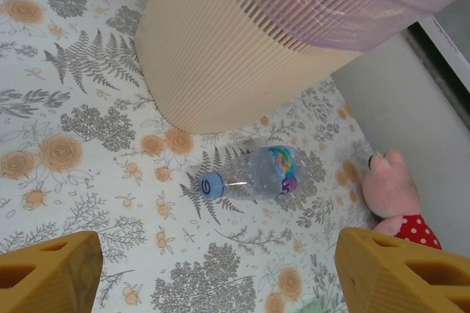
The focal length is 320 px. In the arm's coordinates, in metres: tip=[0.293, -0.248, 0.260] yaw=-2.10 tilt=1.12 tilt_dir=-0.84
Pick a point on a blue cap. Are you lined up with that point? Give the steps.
Blue cap: at (211, 181)
Spot straight below the gripper: (68, 306)
Error right in the picture: about 0.124 m
Error up in the picture: about 0.133 m
Picture right, in the arm's axes = (cos(yaw), sin(yaw)) = (cos(-2.10), sin(-2.10)) = (-0.505, -0.863)
Picture up, in the arm's axes = (-sin(yaw), cos(yaw)) = (0.863, -0.505)
Move = error right * picture right + error up * picture up = 0.124 * (-0.505, -0.863) + 0.133 * (0.863, -0.505) = (0.052, -0.174) m
New position = tip + move = (0.293, -0.248) + (0.052, -0.174) = (0.345, -0.422) m
Length of the move = sqrt(0.052^2 + (-0.174)^2) = 0.182 m
Lined up (within 0.02 m)? 0.182 >= 0.02, so no
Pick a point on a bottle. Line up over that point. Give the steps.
Bottle: at (271, 172)
Spot straight below the gripper: (68, 306)
Error right in the picture: about 0.208 m
Error up in the picture: about 0.159 m
Picture right, in the arm's axes = (cos(yaw), sin(yaw)) = (cos(-2.10), sin(-2.10)) = (-0.505, -0.863)
Picture up, in the arm's axes = (-sin(yaw), cos(yaw)) = (0.863, -0.505)
Move = error right * picture right + error up * picture up = 0.208 * (-0.505, -0.863) + 0.159 * (0.863, -0.505) = (0.032, -0.260) m
New position = tip + move = (0.293, -0.248) + (0.032, -0.260) = (0.325, -0.508) m
Length of the move = sqrt(0.032^2 + (-0.260)^2) = 0.262 m
Lined up to begin with (within 0.02 m)? 0.262 >= 0.02, so no
